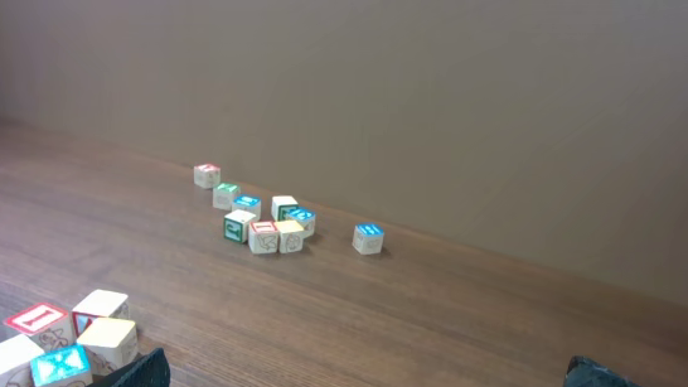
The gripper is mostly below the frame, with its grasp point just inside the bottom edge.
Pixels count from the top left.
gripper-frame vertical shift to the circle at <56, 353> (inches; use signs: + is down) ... 5
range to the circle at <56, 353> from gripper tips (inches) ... 11
